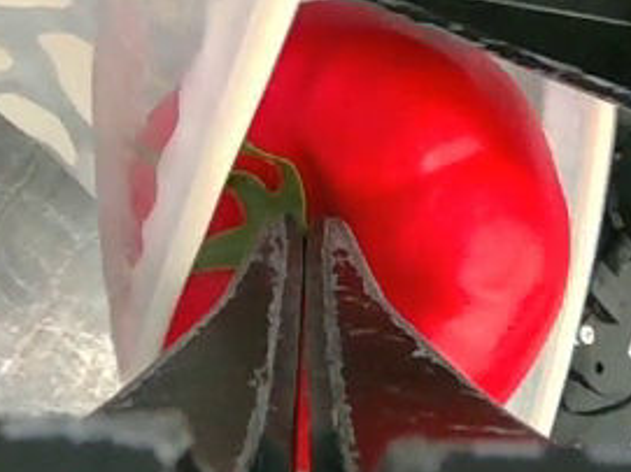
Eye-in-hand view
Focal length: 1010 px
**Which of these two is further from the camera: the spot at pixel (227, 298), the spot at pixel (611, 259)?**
the spot at pixel (611, 259)

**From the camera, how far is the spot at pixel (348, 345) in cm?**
9.6 centimetres

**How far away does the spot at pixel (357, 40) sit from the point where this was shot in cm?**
15.4 centimetres

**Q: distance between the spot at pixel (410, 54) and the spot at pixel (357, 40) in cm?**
0.9 centimetres

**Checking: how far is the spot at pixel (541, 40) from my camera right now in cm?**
14.1 centimetres

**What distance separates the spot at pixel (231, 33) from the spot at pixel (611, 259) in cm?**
41.8 centimetres

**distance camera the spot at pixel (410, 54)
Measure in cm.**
15.3 centimetres

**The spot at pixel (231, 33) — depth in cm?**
10.1 centimetres

